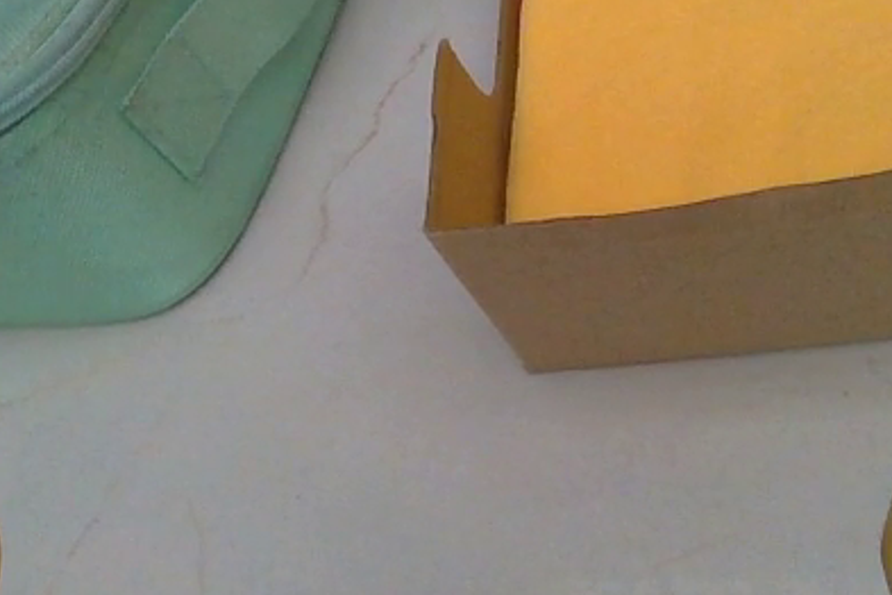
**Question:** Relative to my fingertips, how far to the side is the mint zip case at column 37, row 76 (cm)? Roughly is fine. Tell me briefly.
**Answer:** 10cm left, more or less.

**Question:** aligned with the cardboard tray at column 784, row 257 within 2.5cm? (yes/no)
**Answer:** no

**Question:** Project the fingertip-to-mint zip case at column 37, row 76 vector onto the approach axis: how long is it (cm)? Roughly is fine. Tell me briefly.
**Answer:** Approximately 14cm.

